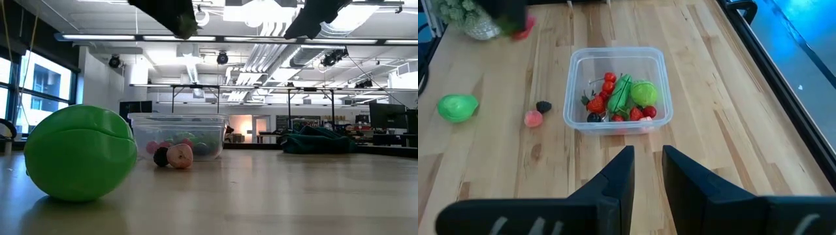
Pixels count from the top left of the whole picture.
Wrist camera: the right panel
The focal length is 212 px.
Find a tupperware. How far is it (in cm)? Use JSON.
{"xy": [616, 88], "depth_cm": 39.4}
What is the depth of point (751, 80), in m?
0.451
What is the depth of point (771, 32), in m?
2.032
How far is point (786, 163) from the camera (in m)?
0.357
